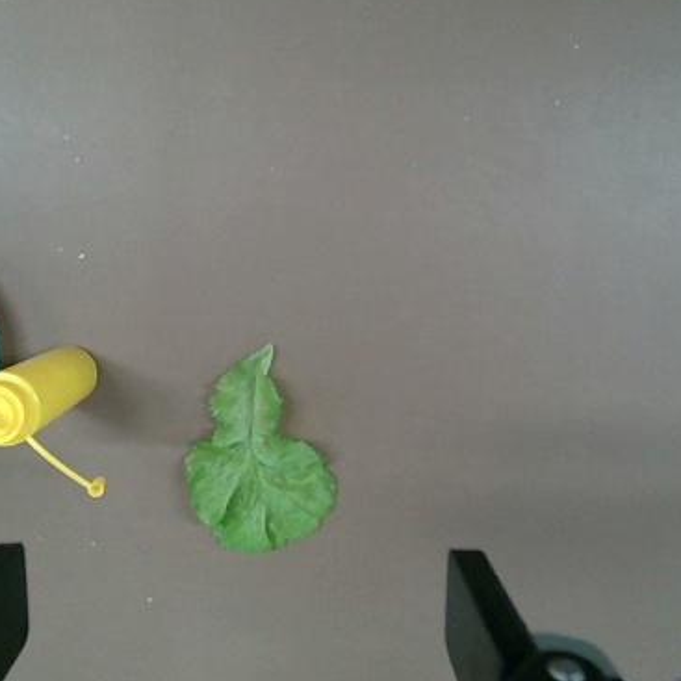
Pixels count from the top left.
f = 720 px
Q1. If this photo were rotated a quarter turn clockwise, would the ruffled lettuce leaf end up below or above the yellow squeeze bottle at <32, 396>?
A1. Below.

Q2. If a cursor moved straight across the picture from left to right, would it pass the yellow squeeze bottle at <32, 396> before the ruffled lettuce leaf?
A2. Yes.

